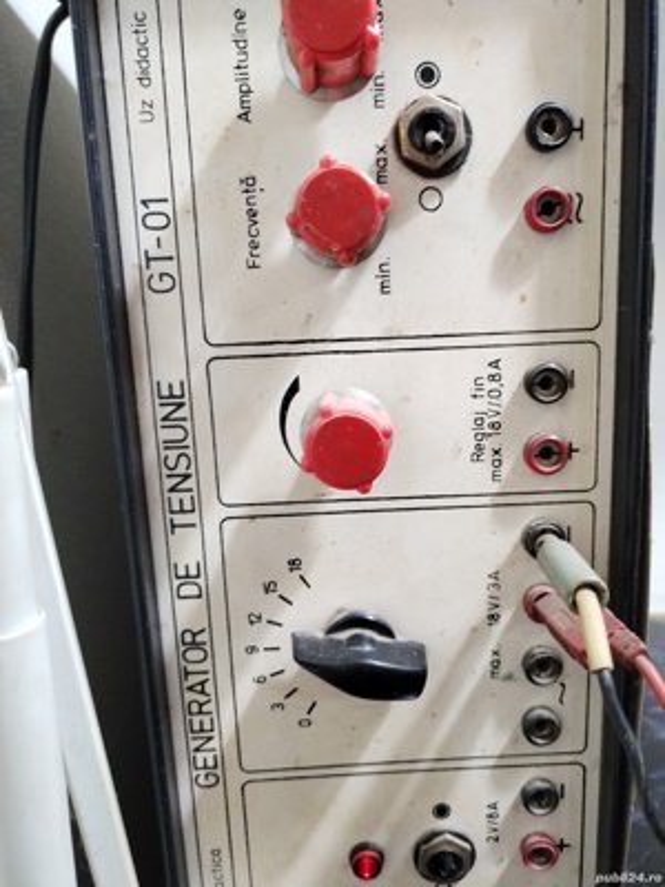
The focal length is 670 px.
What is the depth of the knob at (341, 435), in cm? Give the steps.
Opposite edges: (346, 390), (346, 491)
Actual size ≈ 2.6 cm
Size in the image = 491 − 390 = 101 px
Depth = focal length × actual size ÷ size in the image = 670 × 2.6 ÷ 101 = 17.2 cm
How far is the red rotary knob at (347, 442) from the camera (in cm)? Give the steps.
Opposite edges: (347, 391), (347, 491)
Actual size ≈ 2.6 cm
Size in the image = 491 − 391 = 100 px
Depth = focal length × actual size ÷ size in the image = 670 × 2.6 ÷ 100 = 17.4 cm
